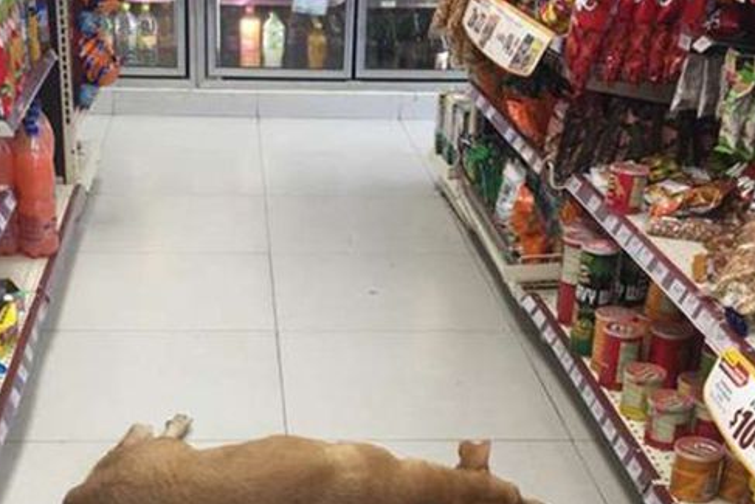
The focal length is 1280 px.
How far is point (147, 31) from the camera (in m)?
7.359
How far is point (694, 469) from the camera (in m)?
2.832
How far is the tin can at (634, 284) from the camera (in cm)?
364.5
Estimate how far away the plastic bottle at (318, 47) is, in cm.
746.1
